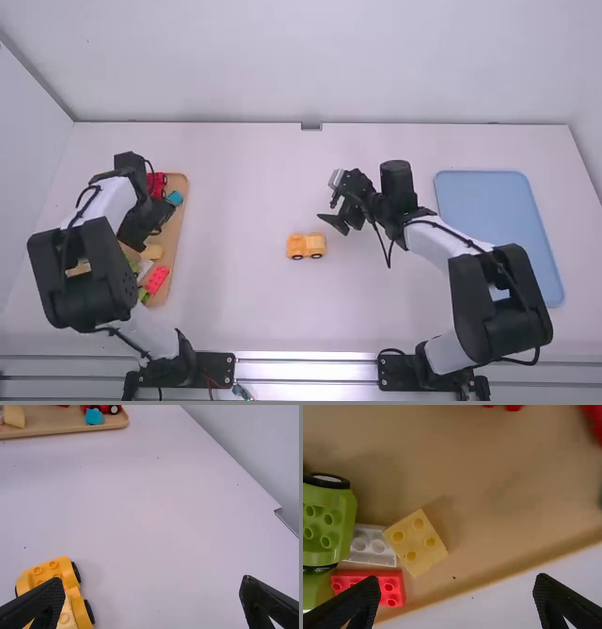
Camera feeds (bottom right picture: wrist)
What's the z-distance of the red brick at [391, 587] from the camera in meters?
0.164 m

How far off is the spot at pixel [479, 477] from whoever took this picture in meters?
0.140 m

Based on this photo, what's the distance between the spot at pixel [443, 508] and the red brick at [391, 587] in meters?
0.087 m

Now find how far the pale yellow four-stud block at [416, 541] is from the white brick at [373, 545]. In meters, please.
0.046 m

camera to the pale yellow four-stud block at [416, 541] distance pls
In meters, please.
0.132 m

